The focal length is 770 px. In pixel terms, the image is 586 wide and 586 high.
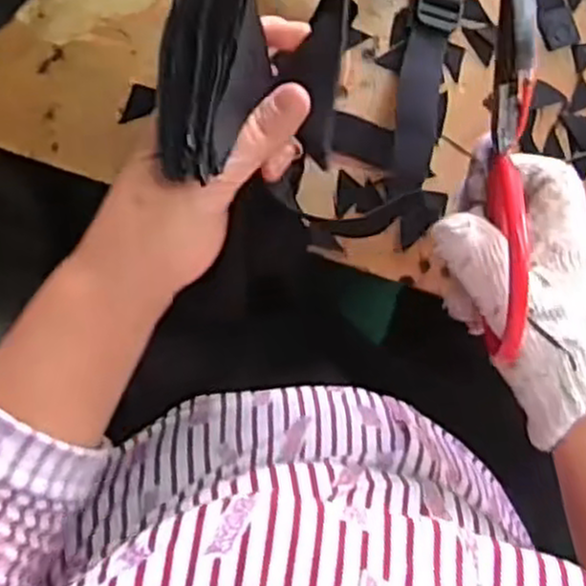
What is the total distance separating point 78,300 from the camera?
0.359 metres

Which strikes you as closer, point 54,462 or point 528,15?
point 528,15

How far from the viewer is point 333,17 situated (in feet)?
1.441

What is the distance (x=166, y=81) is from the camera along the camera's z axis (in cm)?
33.1

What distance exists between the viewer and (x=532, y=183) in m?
0.376

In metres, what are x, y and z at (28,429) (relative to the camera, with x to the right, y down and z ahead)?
(-0.112, 0.056, 0.367)

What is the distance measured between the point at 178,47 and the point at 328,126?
0.153m

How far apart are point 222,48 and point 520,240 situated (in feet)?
0.509

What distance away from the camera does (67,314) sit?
36.1 cm

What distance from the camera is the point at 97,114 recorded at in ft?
1.501

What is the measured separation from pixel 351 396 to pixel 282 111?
21.3cm

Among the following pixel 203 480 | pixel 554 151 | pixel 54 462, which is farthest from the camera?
pixel 554 151

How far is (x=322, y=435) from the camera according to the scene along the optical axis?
0.453 m

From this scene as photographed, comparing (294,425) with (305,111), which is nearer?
(305,111)

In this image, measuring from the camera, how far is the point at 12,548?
378 mm

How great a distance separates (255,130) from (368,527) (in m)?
0.174

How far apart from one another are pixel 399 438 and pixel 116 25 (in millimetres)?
295

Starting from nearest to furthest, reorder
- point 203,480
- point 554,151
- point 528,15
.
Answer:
point 528,15 < point 203,480 < point 554,151

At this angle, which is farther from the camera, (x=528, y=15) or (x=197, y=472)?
(x=197, y=472)

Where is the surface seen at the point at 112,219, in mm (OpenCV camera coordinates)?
(-78, -34, 352)

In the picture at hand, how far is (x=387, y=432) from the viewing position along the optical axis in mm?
463

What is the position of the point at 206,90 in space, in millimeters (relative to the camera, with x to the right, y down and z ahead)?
(-37, -86, 324)

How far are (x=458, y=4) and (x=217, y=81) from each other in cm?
22.6
